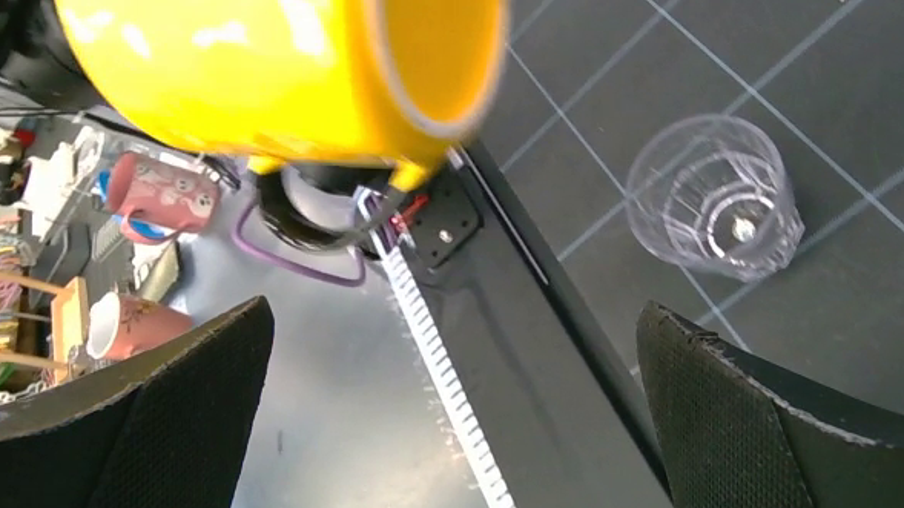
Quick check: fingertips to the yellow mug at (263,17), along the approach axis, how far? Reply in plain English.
3.5 cm in the pointing direction.
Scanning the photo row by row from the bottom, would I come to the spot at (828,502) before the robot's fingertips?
Yes.
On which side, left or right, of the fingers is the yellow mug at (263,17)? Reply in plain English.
The yellow mug at (263,17)? left.
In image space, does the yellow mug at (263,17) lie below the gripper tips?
No.
